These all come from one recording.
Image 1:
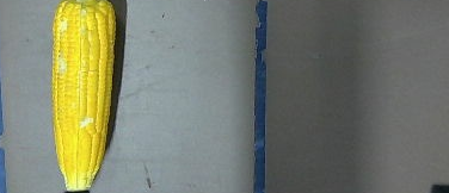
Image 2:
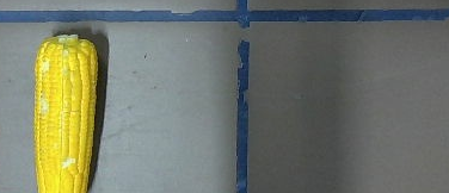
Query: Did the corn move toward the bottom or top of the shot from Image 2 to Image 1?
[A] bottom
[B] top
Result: B
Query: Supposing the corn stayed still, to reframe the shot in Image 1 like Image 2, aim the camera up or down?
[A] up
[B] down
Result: A
